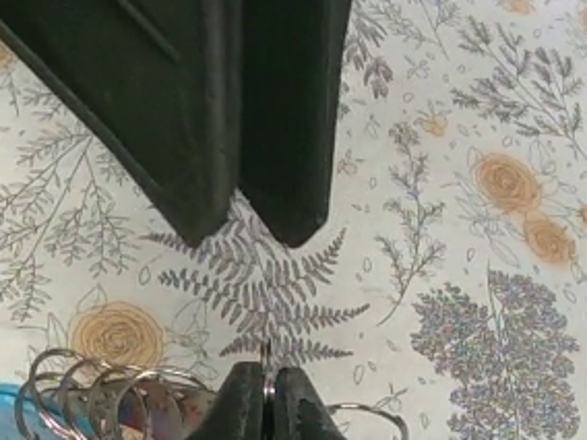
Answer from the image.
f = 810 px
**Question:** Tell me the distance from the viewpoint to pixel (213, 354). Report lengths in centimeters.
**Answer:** Roughly 34.6 cm from the viewpoint.

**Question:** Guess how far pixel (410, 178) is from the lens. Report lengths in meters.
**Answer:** 0.435 m, roughly.

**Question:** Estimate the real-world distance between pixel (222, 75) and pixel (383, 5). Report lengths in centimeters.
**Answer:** Approximately 37.7 cm.

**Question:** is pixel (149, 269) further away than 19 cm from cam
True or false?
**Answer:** true

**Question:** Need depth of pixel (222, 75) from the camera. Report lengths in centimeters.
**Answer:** It's 15.5 cm away.

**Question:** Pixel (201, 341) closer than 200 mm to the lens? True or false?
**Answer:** false

